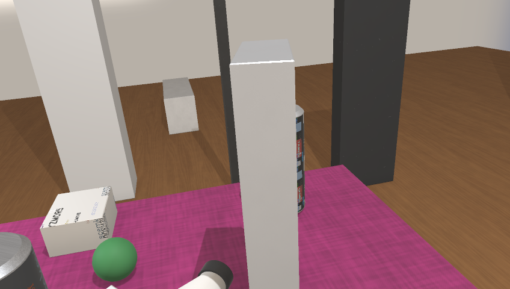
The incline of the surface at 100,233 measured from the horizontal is 90°.
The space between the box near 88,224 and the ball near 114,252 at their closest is 1.3 inches.
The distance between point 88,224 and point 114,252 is 2.9 inches.
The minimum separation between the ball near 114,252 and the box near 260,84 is 4.8 inches.
